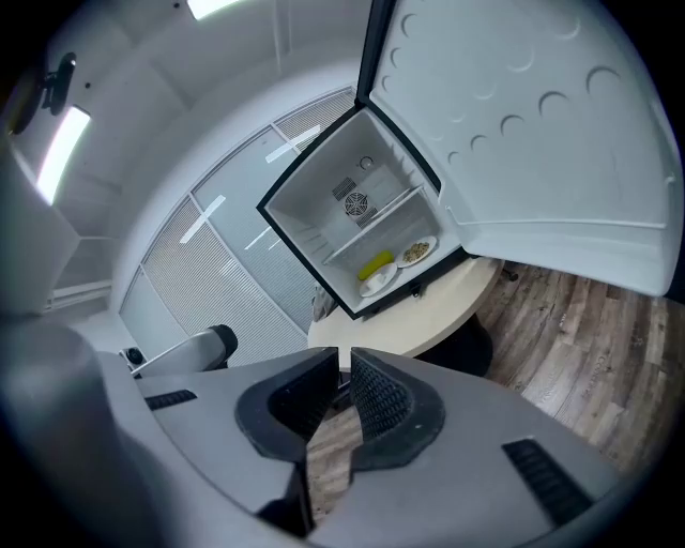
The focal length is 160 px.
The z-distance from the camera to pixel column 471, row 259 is 36 cm.
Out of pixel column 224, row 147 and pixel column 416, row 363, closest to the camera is pixel column 416, row 363.
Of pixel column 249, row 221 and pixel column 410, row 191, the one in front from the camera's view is pixel column 410, row 191.
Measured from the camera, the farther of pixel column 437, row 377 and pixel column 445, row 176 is pixel column 445, row 176.
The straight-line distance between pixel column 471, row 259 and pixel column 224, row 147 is 223 cm.
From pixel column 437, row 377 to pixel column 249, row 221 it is 169 cm.
